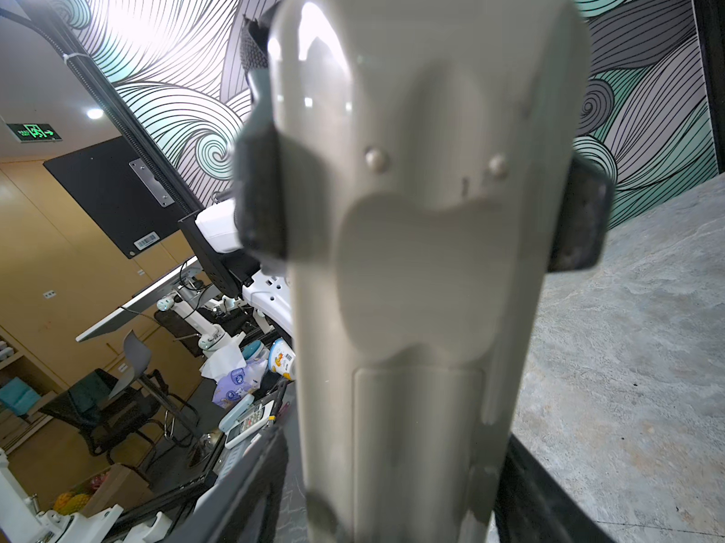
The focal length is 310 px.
1. From the camera, how far is point <635, 393>?
[a] 182mm
[b] 95mm
[c] 49mm
[d] 349mm
d
2. Need depth of point <619, 51> from the camera.
[a] 963mm
[b] 1732mm
[c] 536mm
c
3. camera distance: point <403, 178> less than point <676, 332>?
[a] No
[b] Yes
b
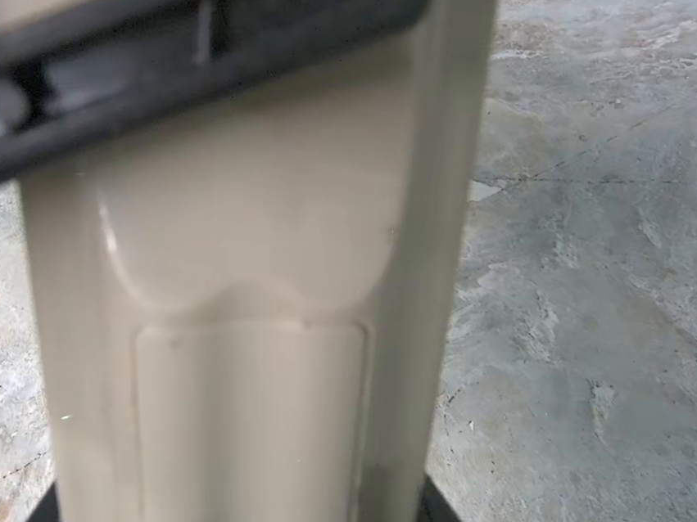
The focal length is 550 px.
4. From the camera, how far is point <563, 422>?
[a] 289mm
[b] 424mm
[c] 621mm
a
5. Need depth of point <613, 206> from the camera.
[a] 334mm
[b] 693mm
a
6. camera distance: point <653, 404> less than point <696, 123>?
[a] No
[b] Yes
b
